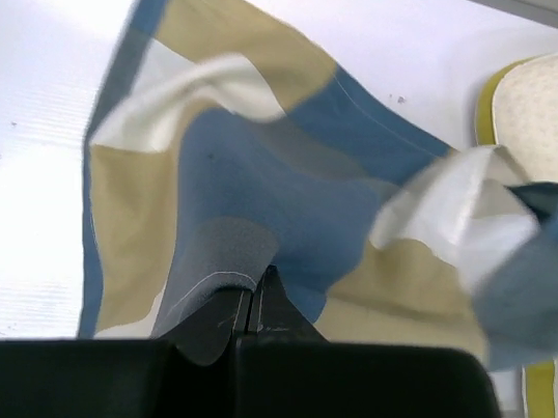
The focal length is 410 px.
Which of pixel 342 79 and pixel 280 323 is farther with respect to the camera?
pixel 342 79

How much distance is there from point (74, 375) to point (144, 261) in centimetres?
35.0

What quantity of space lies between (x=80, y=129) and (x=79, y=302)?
0.17 m

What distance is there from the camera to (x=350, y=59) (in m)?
0.48

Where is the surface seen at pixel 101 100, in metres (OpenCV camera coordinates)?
(-0.176, -0.108, 0.403)

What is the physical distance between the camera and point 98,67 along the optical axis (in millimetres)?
404

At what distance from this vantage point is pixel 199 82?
39.4 cm

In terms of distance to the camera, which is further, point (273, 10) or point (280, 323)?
point (273, 10)

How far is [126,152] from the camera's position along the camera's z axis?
0.37 m

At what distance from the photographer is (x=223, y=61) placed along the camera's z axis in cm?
40.4

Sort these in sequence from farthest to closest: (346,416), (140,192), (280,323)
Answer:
(140,192) → (280,323) → (346,416)

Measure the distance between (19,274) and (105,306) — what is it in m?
0.09

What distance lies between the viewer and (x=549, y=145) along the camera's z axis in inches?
17.83

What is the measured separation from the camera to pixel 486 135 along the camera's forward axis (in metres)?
0.48

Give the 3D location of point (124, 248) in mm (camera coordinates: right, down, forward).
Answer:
(-139, 36, 364)

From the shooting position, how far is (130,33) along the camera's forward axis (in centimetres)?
40.9

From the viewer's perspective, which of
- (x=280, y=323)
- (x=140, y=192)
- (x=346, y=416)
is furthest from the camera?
(x=140, y=192)

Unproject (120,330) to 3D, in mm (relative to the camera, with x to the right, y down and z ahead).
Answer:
(-148, 114, 373)

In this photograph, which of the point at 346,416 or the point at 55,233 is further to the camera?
the point at 55,233

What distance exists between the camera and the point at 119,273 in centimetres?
36.7

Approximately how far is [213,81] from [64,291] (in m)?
0.25

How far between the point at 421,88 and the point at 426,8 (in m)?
0.10

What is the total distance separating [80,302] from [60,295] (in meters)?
0.02
